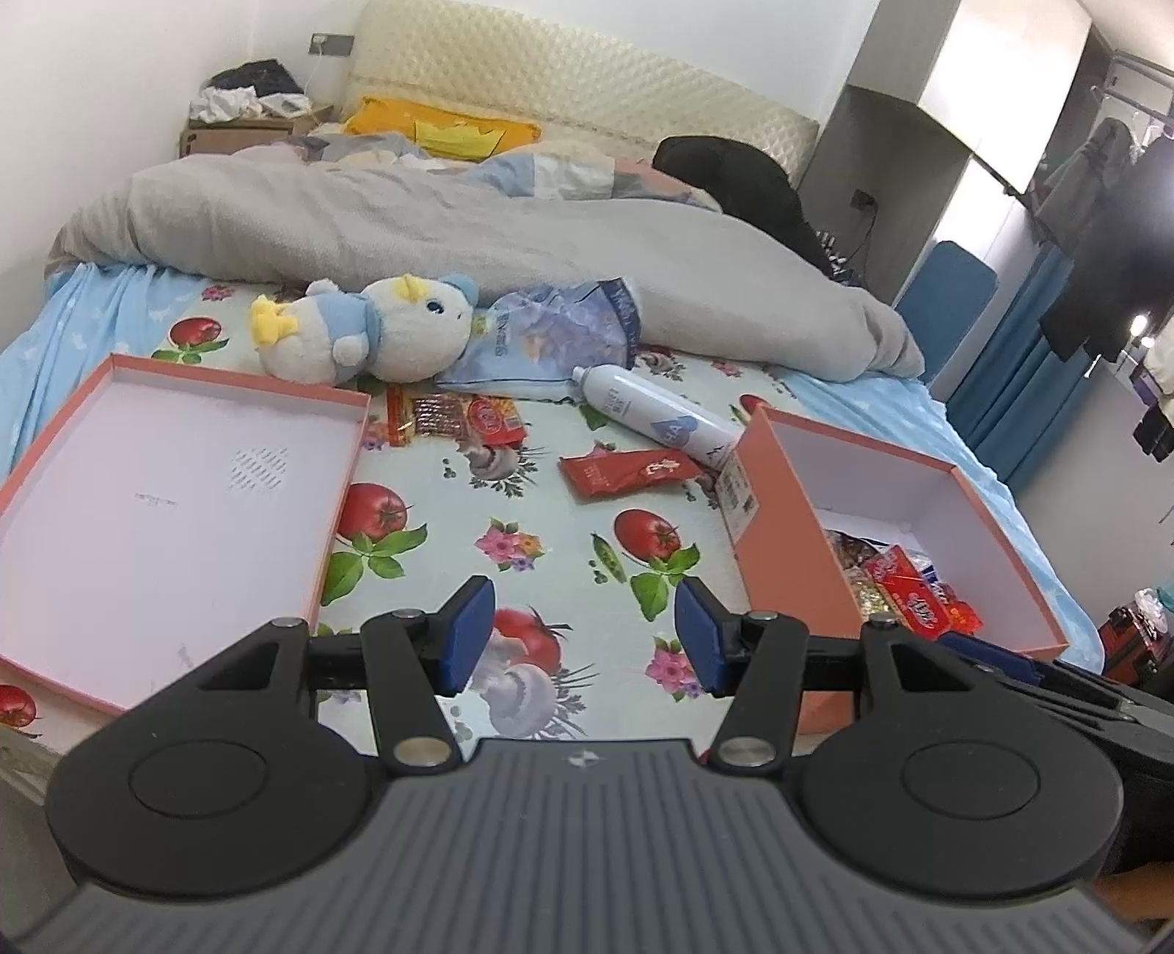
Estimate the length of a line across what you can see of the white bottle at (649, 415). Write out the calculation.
Real size ≈ 5.8 cm
Opposite edges: (641, 433), (664, 388)
Size in the image = √((664 − 641)² + (433 − 388)²) = 51 px
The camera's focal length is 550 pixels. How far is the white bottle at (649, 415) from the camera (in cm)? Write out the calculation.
Depth = focal length × real size / size in the image = 550 × 5.8 / 51 = 62.5 cm
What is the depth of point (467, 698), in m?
0.344
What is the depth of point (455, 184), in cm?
93.2
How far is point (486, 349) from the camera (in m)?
0.602
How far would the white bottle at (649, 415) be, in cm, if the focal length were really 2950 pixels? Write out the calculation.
Depth = focal length × real size / size in the image = 2950 × 5.8 / 51 = 335.5 cm
